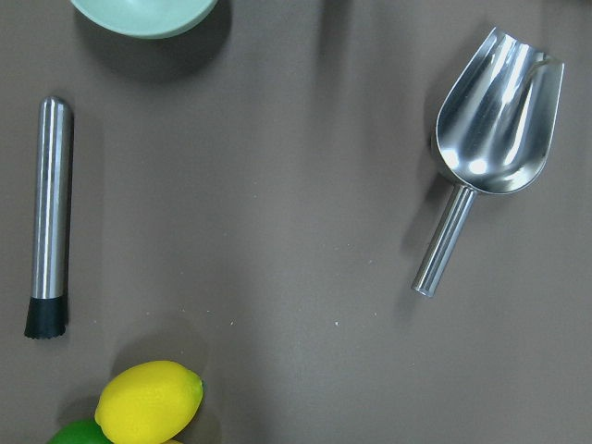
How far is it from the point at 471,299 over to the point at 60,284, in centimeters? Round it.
37 cm

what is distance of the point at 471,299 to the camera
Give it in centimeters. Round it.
40 cm

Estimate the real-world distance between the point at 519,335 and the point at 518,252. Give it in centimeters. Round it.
8 cm

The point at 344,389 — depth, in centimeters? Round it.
41 cm

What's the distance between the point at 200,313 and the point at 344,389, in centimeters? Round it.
15 cm

